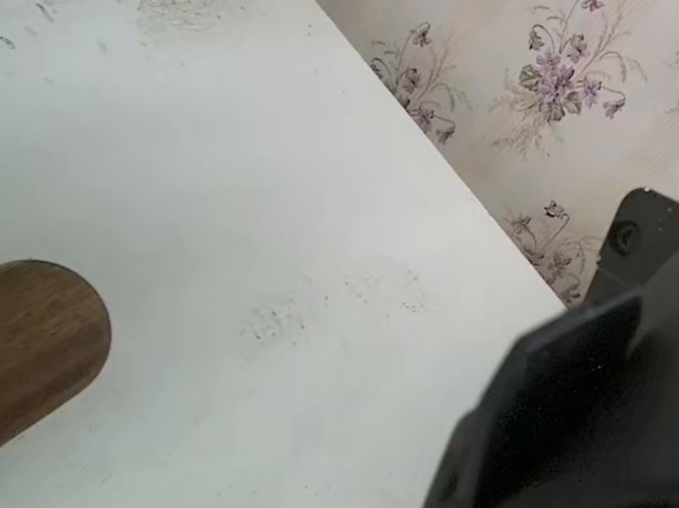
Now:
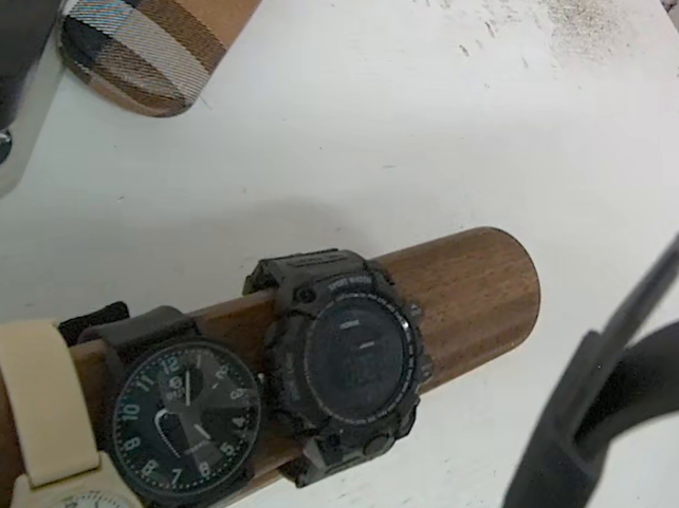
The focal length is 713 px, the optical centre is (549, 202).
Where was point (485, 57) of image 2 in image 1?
[42, 46]
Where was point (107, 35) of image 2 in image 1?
out of view
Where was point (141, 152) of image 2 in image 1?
out of view
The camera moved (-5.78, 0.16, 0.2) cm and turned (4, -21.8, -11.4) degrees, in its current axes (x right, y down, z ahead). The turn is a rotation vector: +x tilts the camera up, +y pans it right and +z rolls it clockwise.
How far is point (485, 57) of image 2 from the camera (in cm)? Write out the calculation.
In image 1: (42, 46)
Lens distortion: small, but non-square pixels can throw off triangulation
Depth by eye ≈ 50.1 cm
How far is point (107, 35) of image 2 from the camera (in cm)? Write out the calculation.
In image 1: out of view, so can't triangulate
Depth by eye ≈ 29.7 cm
